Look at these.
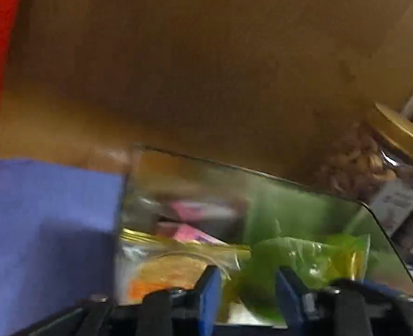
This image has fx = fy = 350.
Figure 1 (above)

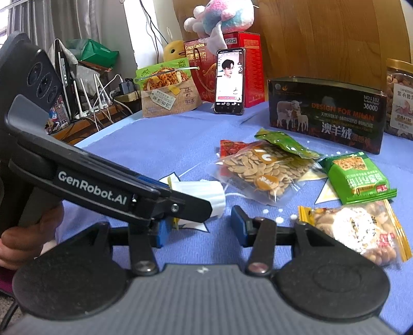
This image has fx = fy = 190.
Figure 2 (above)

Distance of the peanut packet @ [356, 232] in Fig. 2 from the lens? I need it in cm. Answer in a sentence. I'd estimate 9.6cm.
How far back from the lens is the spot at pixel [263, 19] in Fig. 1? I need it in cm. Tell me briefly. Maybe 28.8cm.
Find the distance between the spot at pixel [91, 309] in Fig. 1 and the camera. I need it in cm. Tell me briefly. 8.7cm.
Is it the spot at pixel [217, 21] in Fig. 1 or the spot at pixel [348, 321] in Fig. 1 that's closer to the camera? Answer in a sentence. The spot at pixel [348, 321] in Fig. 1 sits closer.
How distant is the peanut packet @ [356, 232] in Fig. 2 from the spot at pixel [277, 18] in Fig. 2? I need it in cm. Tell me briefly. Somewhere around 53.8cm.
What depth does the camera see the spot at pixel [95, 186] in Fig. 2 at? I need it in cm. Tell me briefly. Estimated at 7.9cm.
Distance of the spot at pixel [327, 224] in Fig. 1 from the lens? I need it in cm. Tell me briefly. 28.5cm, roughly.
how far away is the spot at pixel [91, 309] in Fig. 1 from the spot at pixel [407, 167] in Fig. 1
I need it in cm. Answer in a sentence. I get 32.1cm.
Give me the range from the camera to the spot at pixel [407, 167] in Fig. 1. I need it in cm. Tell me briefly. Estimated at 30.5cm.
